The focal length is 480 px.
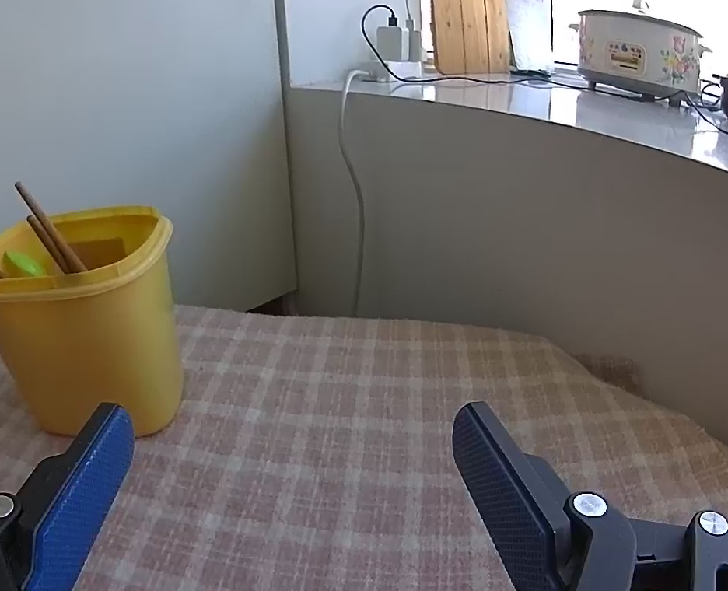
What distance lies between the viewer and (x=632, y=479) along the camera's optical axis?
271 millimetres

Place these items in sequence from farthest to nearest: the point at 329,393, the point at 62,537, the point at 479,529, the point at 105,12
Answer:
1. the point at 105,12
2. the point at 329,393
3. the point at 479,529
4. the point at 62,537

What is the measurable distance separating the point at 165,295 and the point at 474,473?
254 mm

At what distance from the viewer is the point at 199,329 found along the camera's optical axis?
1.409 ft

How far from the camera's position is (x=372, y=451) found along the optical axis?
311 millimetres

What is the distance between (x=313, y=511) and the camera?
26.9 centimetres

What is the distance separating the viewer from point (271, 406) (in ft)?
1.14

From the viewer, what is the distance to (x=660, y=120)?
491mm

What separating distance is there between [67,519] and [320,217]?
605mm

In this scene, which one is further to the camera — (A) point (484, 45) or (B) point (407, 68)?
(A) point (484, 45)

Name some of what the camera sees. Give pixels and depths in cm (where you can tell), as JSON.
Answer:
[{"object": "green utensil", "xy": [26, 265]}, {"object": "holder", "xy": [84, 325], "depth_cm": 24.5}, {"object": "cable", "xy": [361, 226]}, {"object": "cooker", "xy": [637, 54], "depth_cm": 64.3}, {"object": "windowsill", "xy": [652, 127]}]

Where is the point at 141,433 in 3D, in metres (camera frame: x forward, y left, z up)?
(0.306, 0.156, -0.101)

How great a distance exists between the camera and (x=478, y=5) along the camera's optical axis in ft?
2.63

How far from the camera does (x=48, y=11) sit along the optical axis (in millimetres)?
349

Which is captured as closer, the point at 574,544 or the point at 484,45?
the point at 574,544

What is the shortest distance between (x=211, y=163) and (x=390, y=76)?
0.28 metres

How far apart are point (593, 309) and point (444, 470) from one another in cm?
22.4

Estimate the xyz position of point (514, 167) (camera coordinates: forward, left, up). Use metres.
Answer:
(0.423, -0.144, 0.117)
